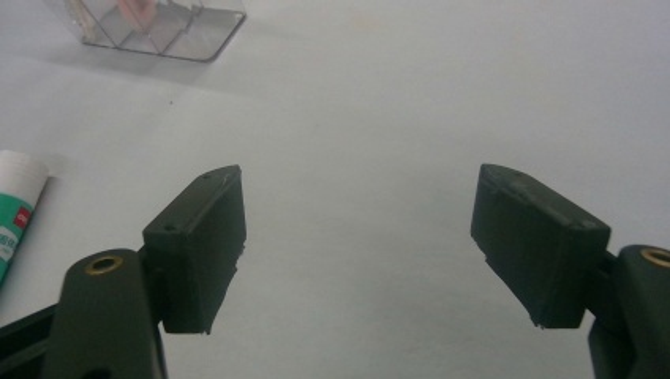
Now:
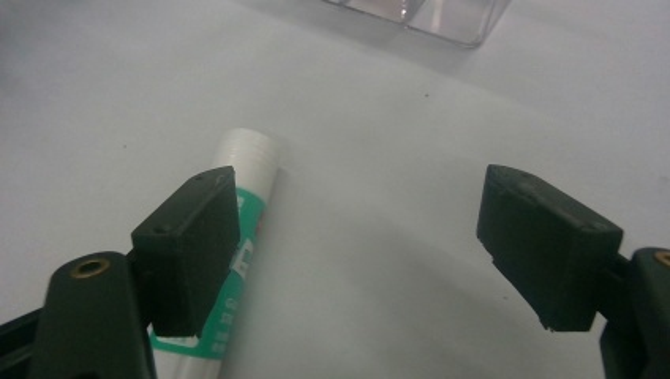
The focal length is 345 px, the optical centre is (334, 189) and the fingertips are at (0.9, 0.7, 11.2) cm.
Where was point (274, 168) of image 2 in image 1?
[39, 177]
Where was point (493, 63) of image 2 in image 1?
[223, 71]
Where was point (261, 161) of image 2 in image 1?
[23, 174]
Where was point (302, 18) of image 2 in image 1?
[91, 62]
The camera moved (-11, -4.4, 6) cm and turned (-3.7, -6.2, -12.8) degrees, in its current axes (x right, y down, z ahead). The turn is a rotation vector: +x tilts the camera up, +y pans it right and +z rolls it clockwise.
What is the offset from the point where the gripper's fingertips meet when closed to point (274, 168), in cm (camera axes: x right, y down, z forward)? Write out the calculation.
Match in image 1: (39, 177)
Lens distortion: small
With the camera's turn undone = (39, 177) rotated by (3.7, 6.2, 12.8) degrees = (107, 100)
Disparity in x = 107 - 274 = -167 px
Pixels from centre = 107 - 334 = -227 px
Depth = (focal length · move right - pixels from centre · move ahead) / disparity = (345 · (-11) - (-227) · 6) / (-167) = (-3795 - (-1362)) / (-167) = -2433 / (-167) = 14.6 cm
Right of the camera = (x - centre x) · depth / focal length = (274 - 334) · 14.6 / 345 = -2.5 cm
Down from the camera = (y - centre y) · depth / focal length = (168 - 189) · 14.6 / 345 = -0.9 cm
Offset = (right, down, depth) - fingertips = (-2.5, -0.9, 14.6) - (0.9, 0.7, 11.2) = (-3.4, -1.6, 3.4) cm
Would closing now pinch that exact spot? no
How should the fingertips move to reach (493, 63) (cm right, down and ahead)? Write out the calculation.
Match in image 1: (223, 71)
Lens distortion: small
With the camera's turn undone = (223, 71) rotated by (3.7, 6.2, 12.8) degrees = (291, 31)
Disparity in x = 291 - 493 = -202 px
Pixels from centre = 291 - 334 = -43 px
Depth = (focal length · move right - pixels from centre · move ahead) / disparity = (345 · (-11) - (-43) · 6) / (-202) = (-3795 - (-258)) / (-202) = -3537 / (-202) = 17.5 cm
Right of the camera = (x - centre x) · depth / focal length = (493 - 334) · 17.5 / 345 = 8.1 cm
Down from the camera = (y - centre y) · depth / focal length = (63 - 189) · 17.5 / 345 = -6.4 cm
Offset = (right, down, depth) - fingertips = (8.1, -6.4, 17.5) - (0.9, 0.7, 11.2) = (7.2, -7.1, 6.3) cm
Would closing now pinch that exact spot? no
